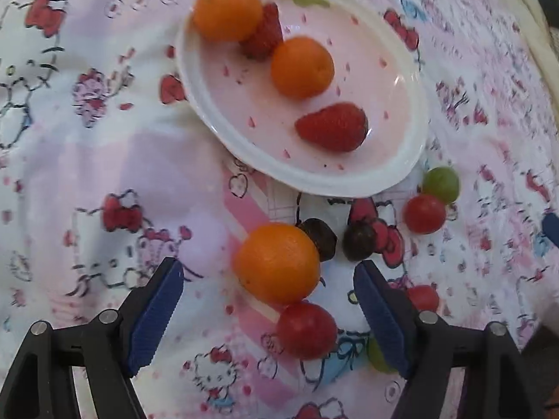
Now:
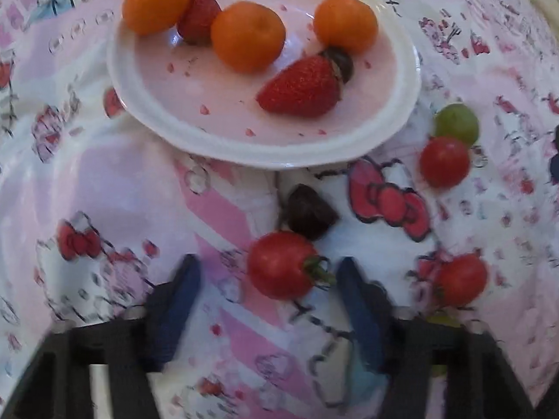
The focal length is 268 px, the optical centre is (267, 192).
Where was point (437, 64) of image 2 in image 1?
[440, 127]
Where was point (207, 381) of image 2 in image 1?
[217, 350]
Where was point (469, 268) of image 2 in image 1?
[425, 297]
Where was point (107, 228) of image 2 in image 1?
[151, 209]
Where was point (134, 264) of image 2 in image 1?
[170, 244]
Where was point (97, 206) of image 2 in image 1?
[146, 187]
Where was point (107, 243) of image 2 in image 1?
[147, 221]
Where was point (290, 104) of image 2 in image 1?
[323, 139]
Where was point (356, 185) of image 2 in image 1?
[355, 214]
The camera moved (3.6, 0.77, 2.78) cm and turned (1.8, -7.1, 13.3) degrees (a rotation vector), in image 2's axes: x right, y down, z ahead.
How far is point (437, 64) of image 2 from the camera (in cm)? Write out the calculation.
Same point in image 1: (440, 127)
Lens distortion: too large to triangulate
Depth by eye ~ 16.6 cm
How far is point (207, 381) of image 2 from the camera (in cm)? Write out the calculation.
Same point in image 1: (217, 350)
Lens distortion: too large to triangulate
Depth by eye ~ 9.4 cm
